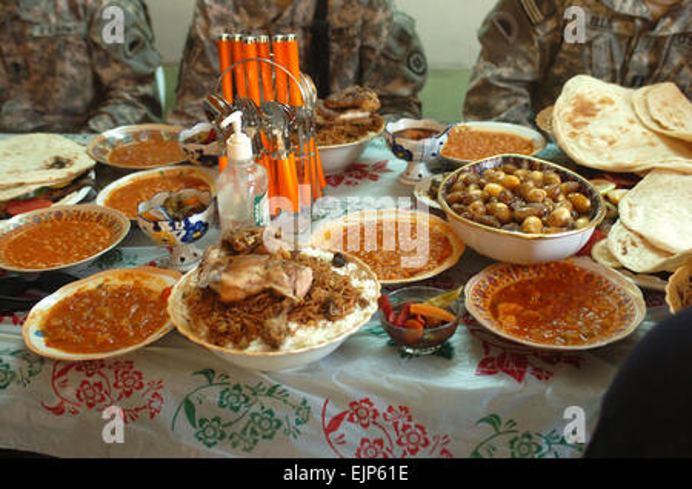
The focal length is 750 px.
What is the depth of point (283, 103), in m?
1.25
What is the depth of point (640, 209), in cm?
121.4
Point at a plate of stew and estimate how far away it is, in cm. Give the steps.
Pixel: (555, 303)
Edges: (466, 297), (645, 309)
Size in the image = √((645 - 466)² + (309 - 297)²) = 179 px
Real size ≈ 25.1 cm
Distance from the camera = focal length · real size / size in the image = 750 · 25.1 / 179 = 105.2 cm
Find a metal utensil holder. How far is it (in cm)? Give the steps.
Pixel: (277, 125)
Edges: (246, 59), (312, 202)
Size in the image = √((312 - 246)² + (202 - 59)²) = 157 px
Real size ≈ 26.4 cm
Distance from the camera = focal length · real size / size in the image = 750 · 26.4 / 157 = 126.1 cm
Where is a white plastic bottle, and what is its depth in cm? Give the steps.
Pixel: (242, 183)
Edges: (236, 113), (245, 226)
Size in the image = √((245 - 236)² + (226 - 113)²) = 113 px
Real size ≈ 17.2 cm
Distance from the camera = focal length · real size / size in the image = 750 · 17.2 / 113 = 114.2 cm
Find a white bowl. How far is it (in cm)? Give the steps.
Pixel: (256, 355)
Edges: (176, 326), (365, 323)
Size in the image = √((365 - 176)² + (326 - 323)²) = 189 px
Real size ≈ 23.8 cm
Distance from the camera = focal length · real size / size in the image = 750 · 23.8 / 189 = 94.4 cm
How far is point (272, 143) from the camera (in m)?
1.22
